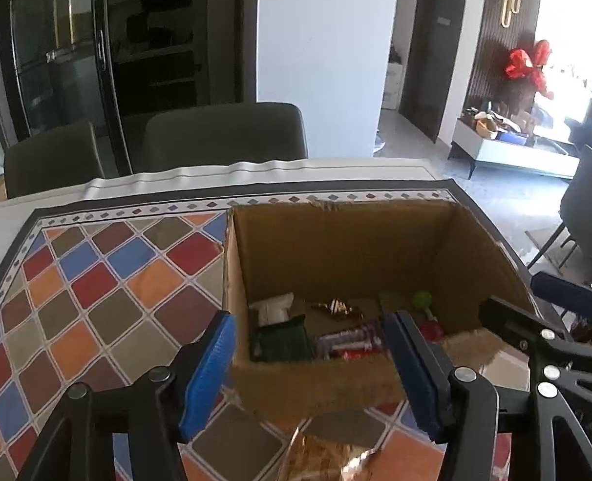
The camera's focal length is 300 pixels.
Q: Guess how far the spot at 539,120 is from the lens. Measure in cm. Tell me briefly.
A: 199.5 cm or so.
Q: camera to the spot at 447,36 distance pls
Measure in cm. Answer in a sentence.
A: The spot at 447,36 sits about 213.5 cm away.
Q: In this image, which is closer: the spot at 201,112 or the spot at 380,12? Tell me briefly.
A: The spot at 201,112, I think.
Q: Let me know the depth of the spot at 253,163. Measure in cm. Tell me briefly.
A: Maybe 62.9 cm.
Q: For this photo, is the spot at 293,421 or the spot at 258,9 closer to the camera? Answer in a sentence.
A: The spot at 293,421 is the nearer one.
